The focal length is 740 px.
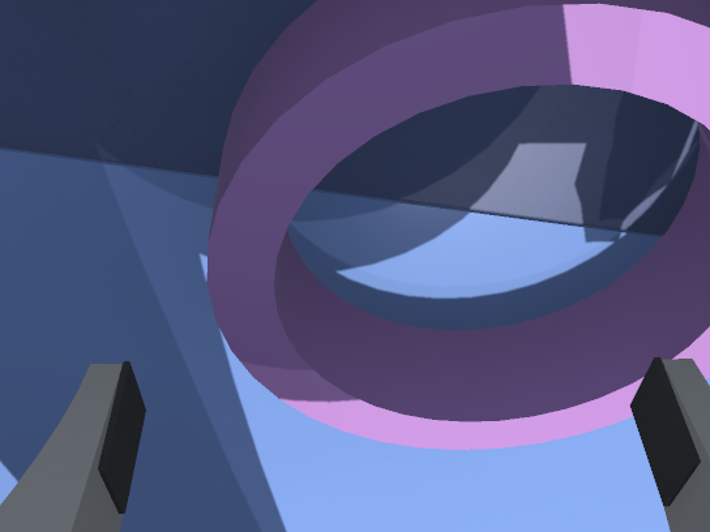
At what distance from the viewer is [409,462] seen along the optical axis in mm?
203

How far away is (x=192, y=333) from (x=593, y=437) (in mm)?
110

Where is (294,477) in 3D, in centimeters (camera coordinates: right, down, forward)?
(-1.7, 6.0, 20.7)

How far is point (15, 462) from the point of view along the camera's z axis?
0.645 ft

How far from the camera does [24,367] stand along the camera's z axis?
168mm

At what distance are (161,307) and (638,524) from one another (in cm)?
17.1

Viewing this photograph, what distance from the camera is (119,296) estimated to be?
0.500 feet

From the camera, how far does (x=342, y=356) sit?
144mm

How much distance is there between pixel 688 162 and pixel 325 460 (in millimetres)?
120

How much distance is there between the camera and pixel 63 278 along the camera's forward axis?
0.148m

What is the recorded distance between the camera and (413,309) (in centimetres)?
15.8

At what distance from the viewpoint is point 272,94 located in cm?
10.2

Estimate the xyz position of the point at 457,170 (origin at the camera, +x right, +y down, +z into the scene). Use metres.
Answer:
(0.018, -0.017, 0.133)

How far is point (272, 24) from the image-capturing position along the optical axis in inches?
4.42

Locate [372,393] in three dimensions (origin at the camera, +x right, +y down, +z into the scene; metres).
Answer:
(0.003, 0.025, 0.143)

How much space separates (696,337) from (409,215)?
5.6cm
